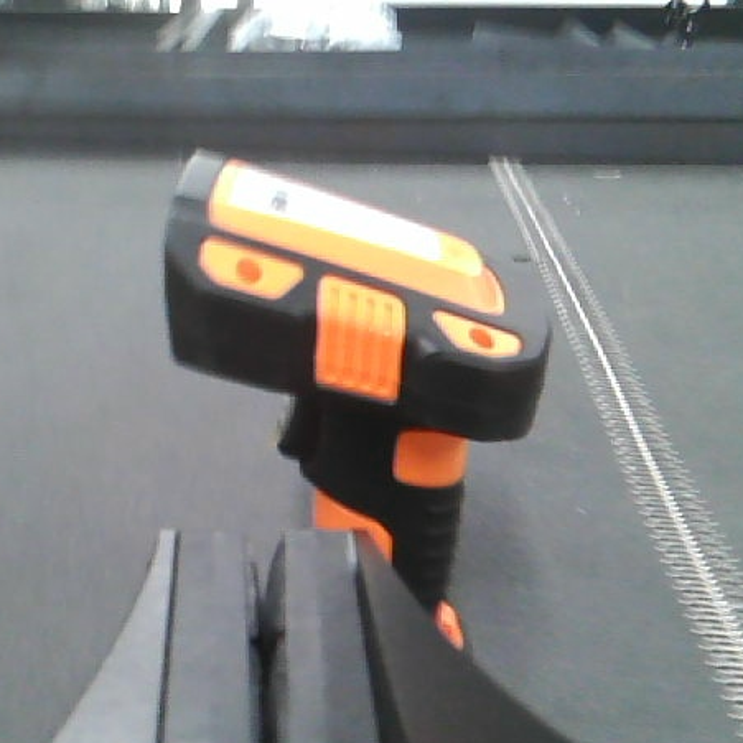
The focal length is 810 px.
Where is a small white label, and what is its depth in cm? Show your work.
Location: (261, 193)
Opposite edges: (232, 185), (440, 242)
Apparent size = √((440 - 232)² + (242 - 185)²) = 216 px
True size ≈ 5.6 cm
Distance = focal length × true size / apparent size = 810 × 5.6 / 216 = 21.0 cm
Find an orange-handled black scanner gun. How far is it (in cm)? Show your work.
Location: (404, 345)
Opposite edges: (166, 293), (473, 439)
Apparent size = √((473 - 166)² + (439 - 293)²) = 340 px
True size ≈ 8.2 cm
Distance = focal length × true size / apparent size = 810 × 8.2 / 340 = 19.5 cm
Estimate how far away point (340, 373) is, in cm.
19.4
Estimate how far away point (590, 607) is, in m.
0.324
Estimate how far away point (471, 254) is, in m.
0.218
